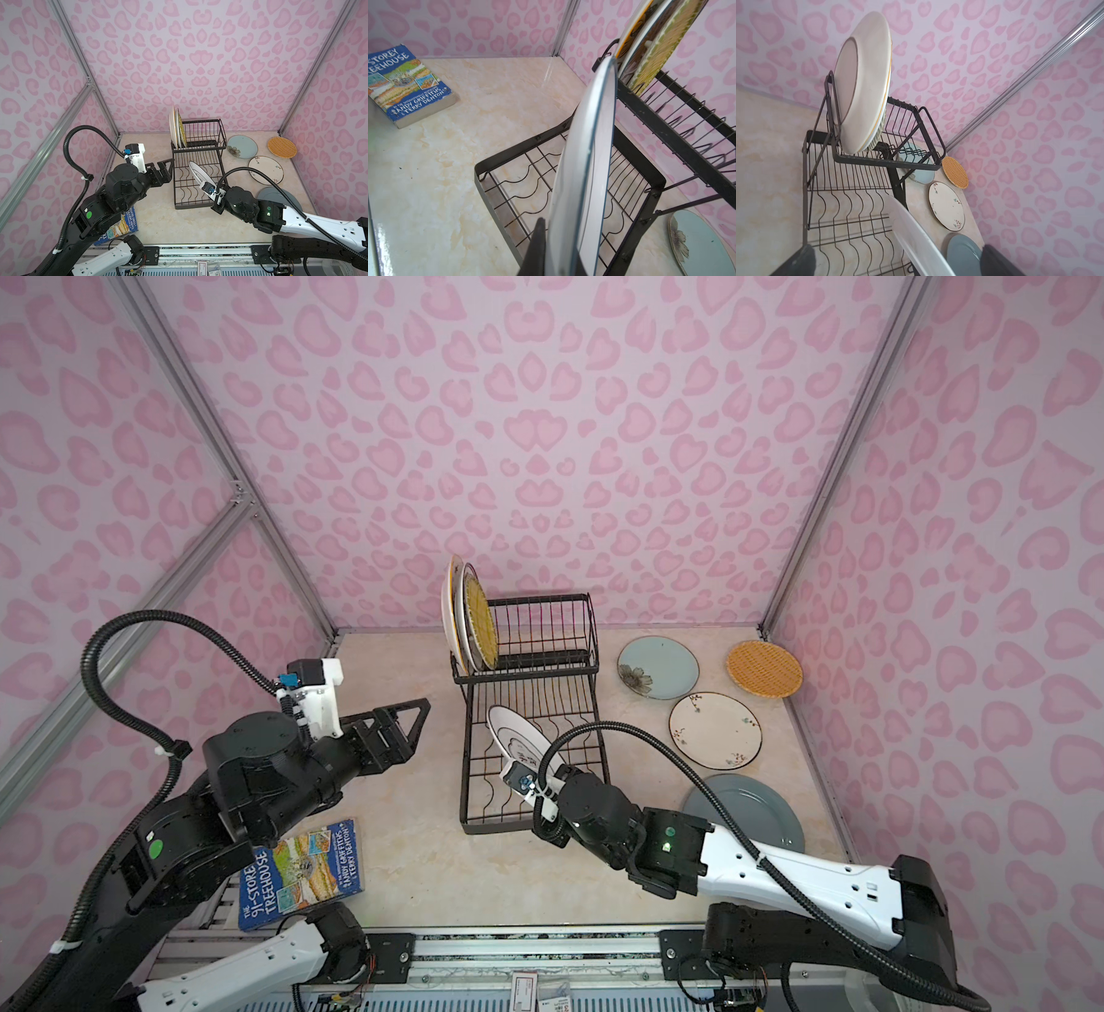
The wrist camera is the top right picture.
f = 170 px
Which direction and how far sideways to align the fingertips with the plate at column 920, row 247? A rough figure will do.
right 3 cm
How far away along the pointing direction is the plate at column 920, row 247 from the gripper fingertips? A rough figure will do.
9 cm
